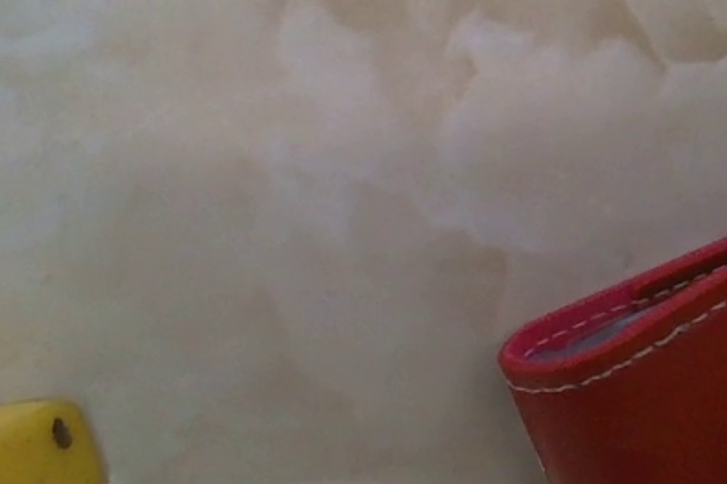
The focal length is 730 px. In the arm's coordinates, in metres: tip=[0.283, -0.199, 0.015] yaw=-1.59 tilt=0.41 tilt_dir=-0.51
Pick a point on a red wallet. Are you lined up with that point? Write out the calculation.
Red wallet: pixel (659, 389)
Where the gripper would land: (422, 411)
Error right in the image: about 0.025 m
Error up in the image: about 0.008 m
Image right, in the arm's axes = (cos(yaw), sin(yaw)) = (cos(-1.59), sin(-1.59)) = (-0.019, -1.000)
Image up, in the arm's axes = (-sin(yaw), cos(yaw)) = (1.000, -0.019)
Move = error right * image right + error up * image up = 0.025 * (-0.019, -1.000) + 0.008 * (1.000, -0.019) = (0.008, -0.025) m
Goal = tip + move = (0.283, -0.199) + (0.008, -0.025) = (0.291, -0.224) m
Distance to move = sqrt(0.008^2 + (-0.025)^2) = 0.026 m
Lined up (within 0.02 m)? 0.026 >= 0.02, so no
